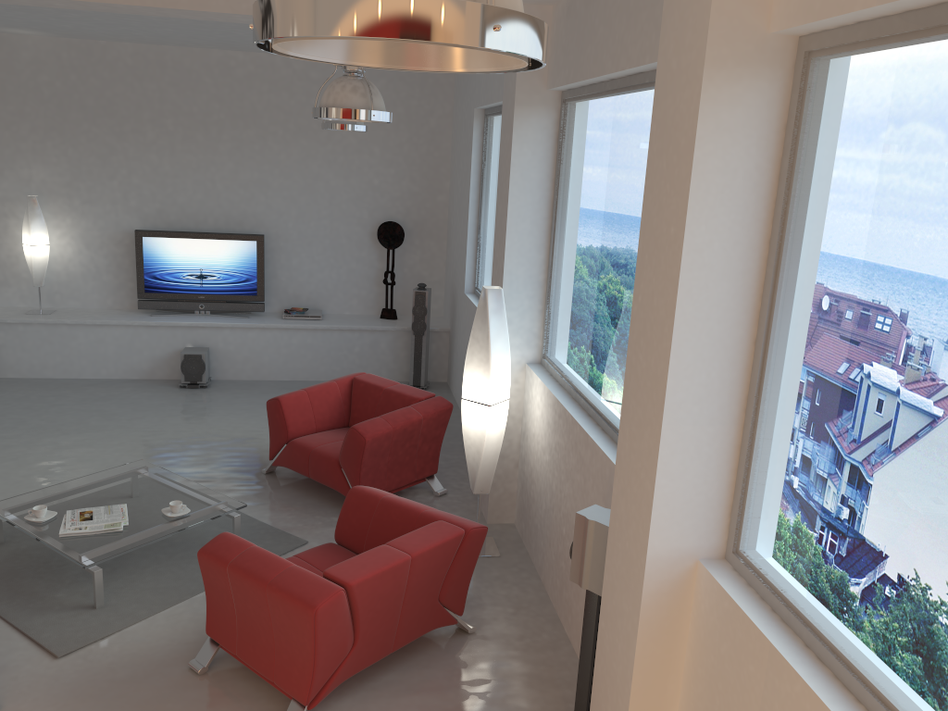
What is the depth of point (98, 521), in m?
4.95
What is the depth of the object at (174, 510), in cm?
513.7
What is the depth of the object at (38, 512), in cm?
496.8
